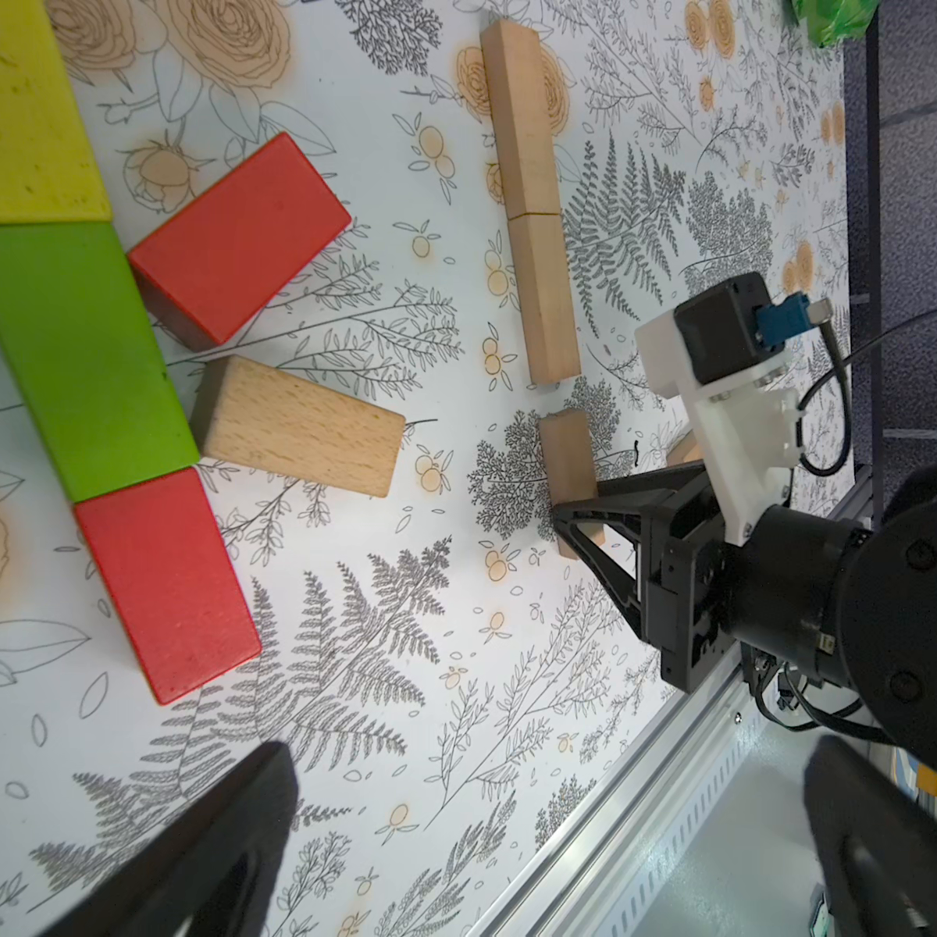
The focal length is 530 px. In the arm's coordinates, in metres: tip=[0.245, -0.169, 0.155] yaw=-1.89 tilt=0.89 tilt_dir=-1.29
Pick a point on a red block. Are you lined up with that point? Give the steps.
Red block: pixel (152, 535)
Where the gripper would land if lowered straight down: (273, 611)
Error right in the image ≈ -0.040 m
Error up in the image ≈ 0.033 m
Image right, in the arm's axes = (cos(yaw), sin(yaw)) = (cos(-1.89), sin(-1.89)) = (-0.314, -0.949)
Image up, in the arm's axes = (-sin(yaw), cos(yaw)) = (0.949, -0.314)
Move = error right * image right + error up * image up = -0.040 * (-0.314, -0.949) + 0.033 * (0.949, -0.314) = (0.044, 0.028) m
Goal = tip + move = (0.245, -0.169) + (0.044, 0.028) = (0.289, -0.141) m
Length of the move = sqrt(0.044^2 + 0.028^2) = 0.052 m
Lined up (within 0.02 m)? 0.052 >= 0.02, so no
